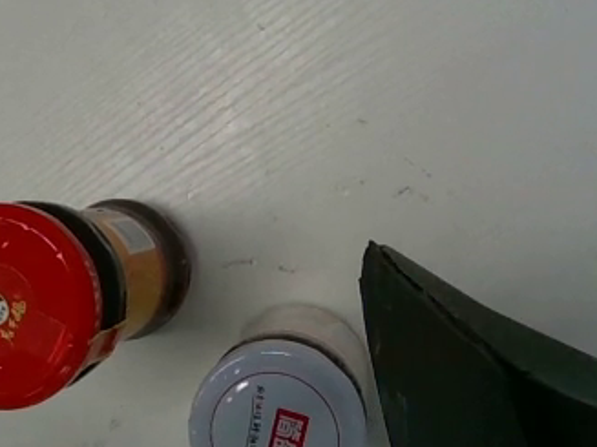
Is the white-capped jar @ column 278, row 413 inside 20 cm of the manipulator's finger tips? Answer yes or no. yes
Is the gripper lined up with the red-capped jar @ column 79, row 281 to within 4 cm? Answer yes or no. no
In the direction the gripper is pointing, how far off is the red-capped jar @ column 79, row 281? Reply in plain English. Counting only the direction the gripper points, the red-capped jar @ column 79, row 281 is ahead of the jaw tips by 3.3 cm.
